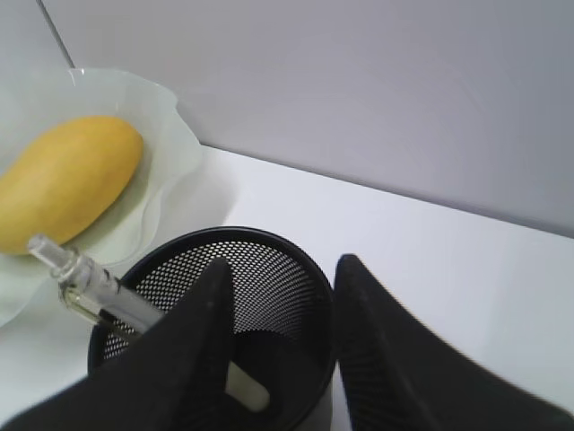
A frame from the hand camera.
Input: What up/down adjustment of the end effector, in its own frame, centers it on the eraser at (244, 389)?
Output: Down 69 mm
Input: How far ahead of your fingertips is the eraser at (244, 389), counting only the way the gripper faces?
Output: Approx. 31 mm
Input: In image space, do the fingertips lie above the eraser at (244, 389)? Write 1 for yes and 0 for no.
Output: 1
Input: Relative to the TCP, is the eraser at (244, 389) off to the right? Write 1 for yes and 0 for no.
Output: 0
